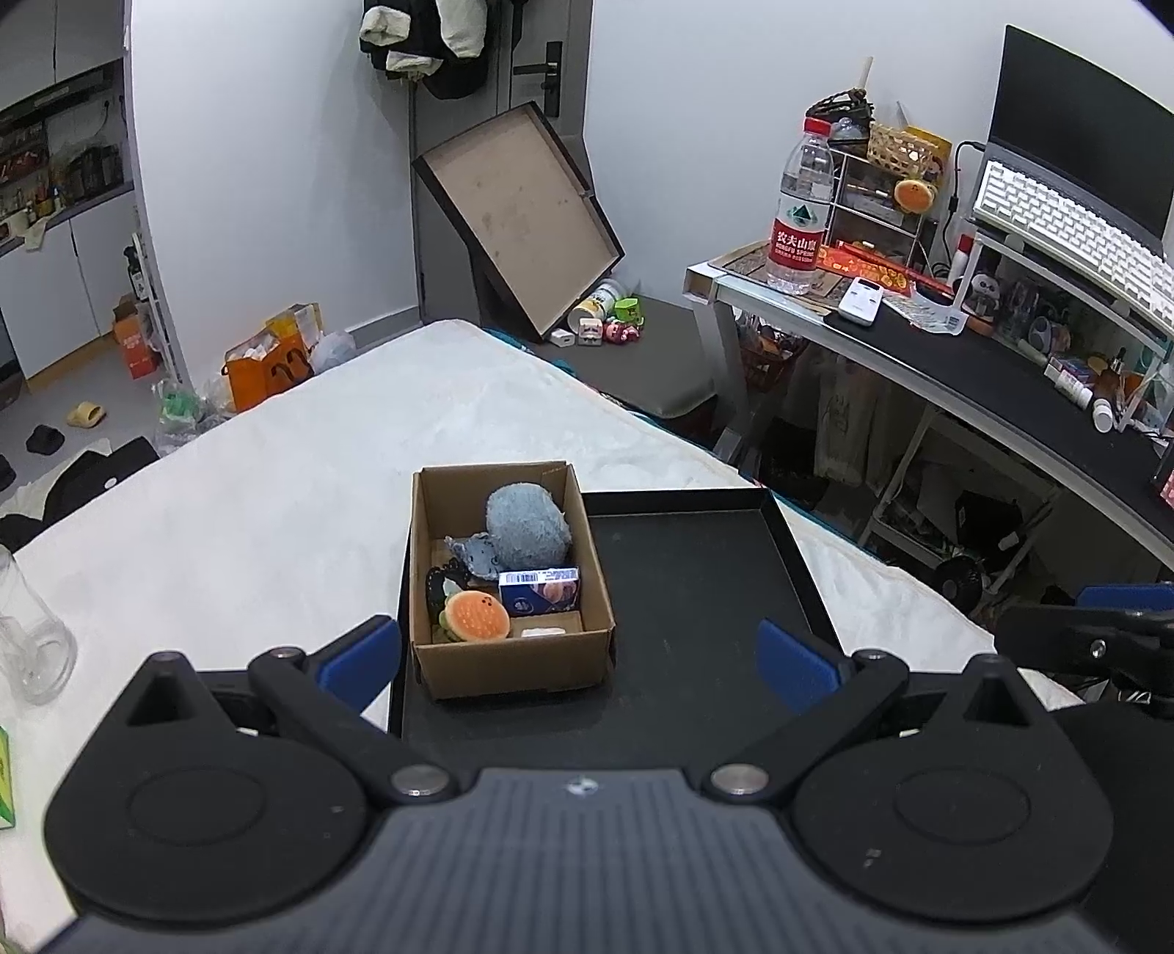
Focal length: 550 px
Does the black tray located at (x=698, y=580) appear to the left or to the right of the orange burger-like plush located at (x=478, y=615) in the frame?
right
Imagine someone sliding the box lid located at (x=518, y=221) over to the black tray located at (x=698, y=580). Right or left, in the image?
right
Which is it in the photo: is the grey-blue plush located at (x=527, y=527) up or down from the box lid located at (x=518, y=221)?
down
On screen, must the blue-white packet located at (x=540, y=589) move down or up to reach the box lid located at (x=518, y=221)?
up
